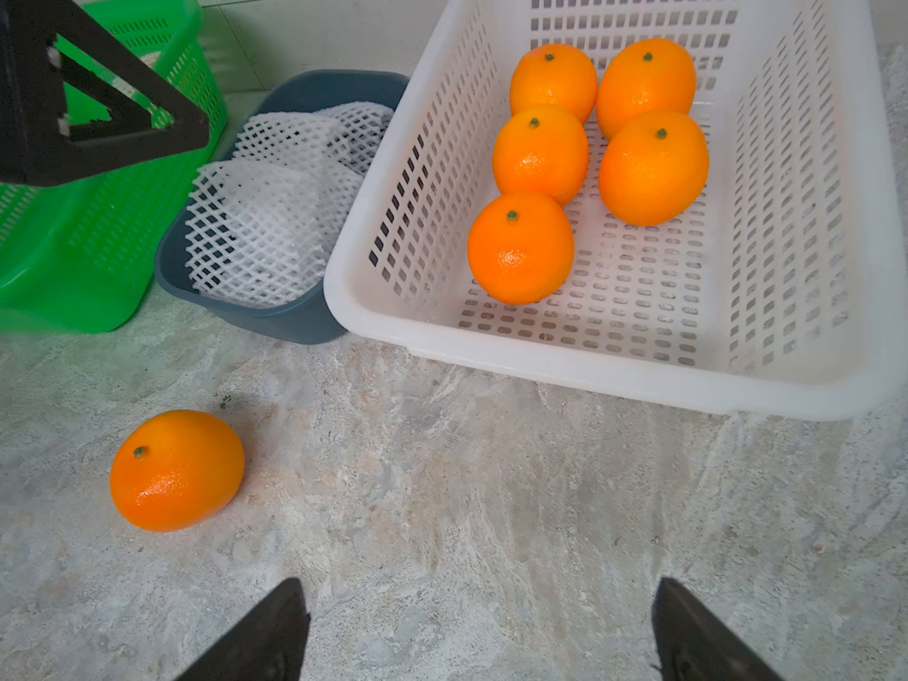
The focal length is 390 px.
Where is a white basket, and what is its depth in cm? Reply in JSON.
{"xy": [745, 305], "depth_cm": 25.1}
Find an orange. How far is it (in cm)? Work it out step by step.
Pixel: (181, 458)
Endpoints: (150, 419), (201, 519)
Size in pixels = sqrt((201 - 150)**2 + (519 - 419)**2) = 112 px
Actual size ~ 7.1 cm
Depth = focal length * actual size / size in pixels = 390 * 7.1 / 112 = 24.7 cm
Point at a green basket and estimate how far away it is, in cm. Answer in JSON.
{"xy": [41, 259], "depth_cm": 28.7}
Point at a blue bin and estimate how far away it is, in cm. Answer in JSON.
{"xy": [301, 322], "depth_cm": 29.0}
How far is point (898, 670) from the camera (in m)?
0.197
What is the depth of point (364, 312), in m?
0.203
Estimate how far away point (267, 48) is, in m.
0.476
